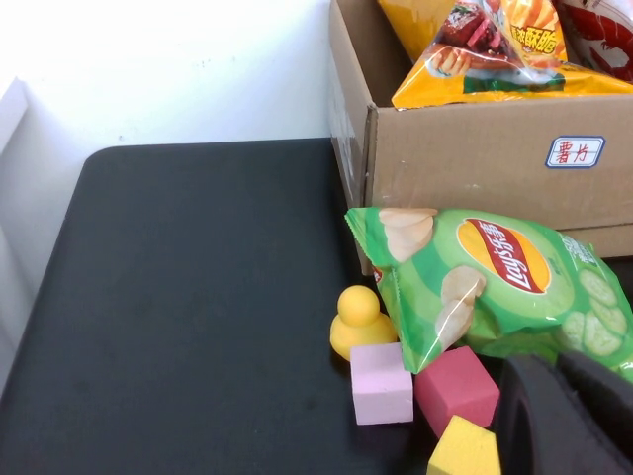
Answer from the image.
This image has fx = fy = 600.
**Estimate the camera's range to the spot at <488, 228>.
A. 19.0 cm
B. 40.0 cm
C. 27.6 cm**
B.

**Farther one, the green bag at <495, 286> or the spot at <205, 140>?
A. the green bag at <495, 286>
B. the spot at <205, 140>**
B.

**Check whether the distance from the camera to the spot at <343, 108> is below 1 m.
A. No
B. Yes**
B.

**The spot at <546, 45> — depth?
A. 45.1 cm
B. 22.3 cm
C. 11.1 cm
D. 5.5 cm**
A.

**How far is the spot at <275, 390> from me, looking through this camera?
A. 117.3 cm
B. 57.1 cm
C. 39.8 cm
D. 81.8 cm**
C.

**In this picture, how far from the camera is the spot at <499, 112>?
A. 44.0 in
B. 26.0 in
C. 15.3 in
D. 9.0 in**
C.

